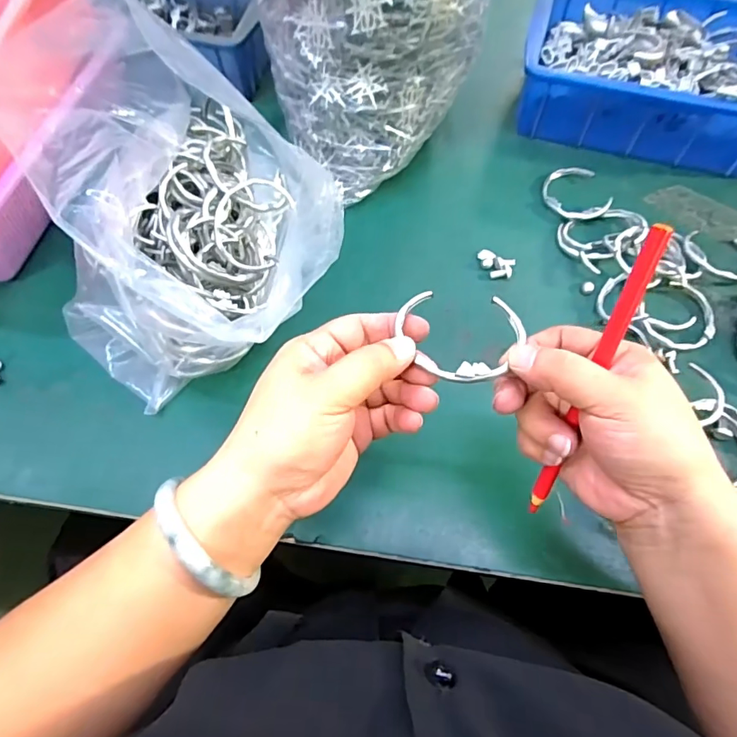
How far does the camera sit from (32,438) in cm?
35.3

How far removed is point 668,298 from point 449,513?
0.264 metres

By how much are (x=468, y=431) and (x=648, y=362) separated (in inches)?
5.64

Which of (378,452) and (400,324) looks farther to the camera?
(378,452)

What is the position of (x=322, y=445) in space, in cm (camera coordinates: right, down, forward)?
(-2.1, 3.4, 21.5)

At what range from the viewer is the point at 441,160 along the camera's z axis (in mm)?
481

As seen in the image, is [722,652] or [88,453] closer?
[722,652]

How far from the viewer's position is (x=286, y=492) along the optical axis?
8.87 inches

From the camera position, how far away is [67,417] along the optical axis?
361 mm

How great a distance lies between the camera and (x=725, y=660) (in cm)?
22.0

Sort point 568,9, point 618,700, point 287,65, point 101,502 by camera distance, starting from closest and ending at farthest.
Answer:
1. point 618,700
2. point 101,502
3. point 287,65
4. point 568,9

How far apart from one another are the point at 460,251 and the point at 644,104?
211 mm

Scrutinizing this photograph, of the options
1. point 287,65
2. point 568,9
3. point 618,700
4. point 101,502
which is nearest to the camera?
point 618,700

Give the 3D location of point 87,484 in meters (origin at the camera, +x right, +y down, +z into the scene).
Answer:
(-0.201, 0.083, 0.346)

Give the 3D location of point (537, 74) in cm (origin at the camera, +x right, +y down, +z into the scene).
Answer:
(15.2, -26.5, 43.6)

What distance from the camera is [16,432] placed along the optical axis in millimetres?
354

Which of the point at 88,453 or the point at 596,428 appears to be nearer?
the point at 596,428

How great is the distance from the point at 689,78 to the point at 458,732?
1.684ft

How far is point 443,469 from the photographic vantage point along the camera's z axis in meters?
0.346

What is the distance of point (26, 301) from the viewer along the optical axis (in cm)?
40.6

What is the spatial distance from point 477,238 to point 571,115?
159mm

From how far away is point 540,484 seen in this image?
27.5cm

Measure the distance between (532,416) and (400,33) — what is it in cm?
28.1
